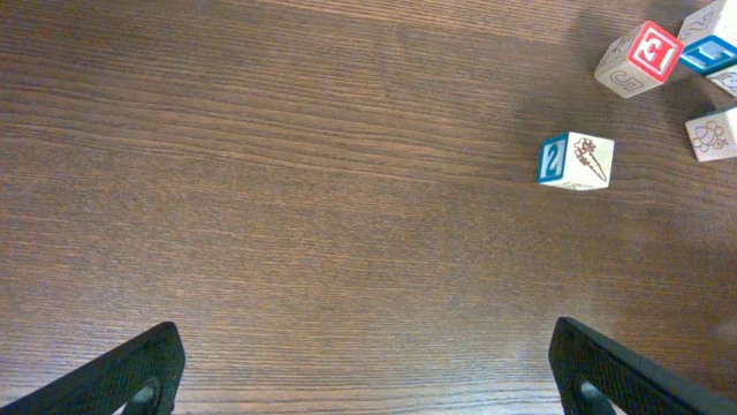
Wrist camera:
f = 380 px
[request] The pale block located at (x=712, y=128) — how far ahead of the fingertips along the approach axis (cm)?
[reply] 17.9 cm.
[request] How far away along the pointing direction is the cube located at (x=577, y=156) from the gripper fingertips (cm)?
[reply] 14.7 cm.
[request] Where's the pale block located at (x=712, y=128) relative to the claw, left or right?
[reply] Right.
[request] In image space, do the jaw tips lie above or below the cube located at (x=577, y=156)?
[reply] Below.
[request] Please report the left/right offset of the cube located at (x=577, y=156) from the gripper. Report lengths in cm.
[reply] 12.7 cm to the right.
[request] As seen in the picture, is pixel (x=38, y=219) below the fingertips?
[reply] No.
